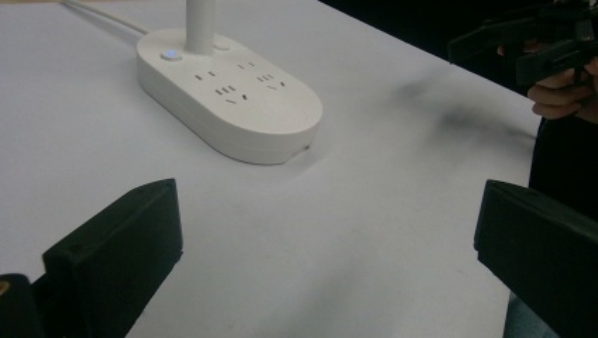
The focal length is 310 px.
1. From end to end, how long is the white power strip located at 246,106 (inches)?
approximately 6.6 in
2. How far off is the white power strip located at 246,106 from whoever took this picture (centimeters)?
approximately 22.3 cm
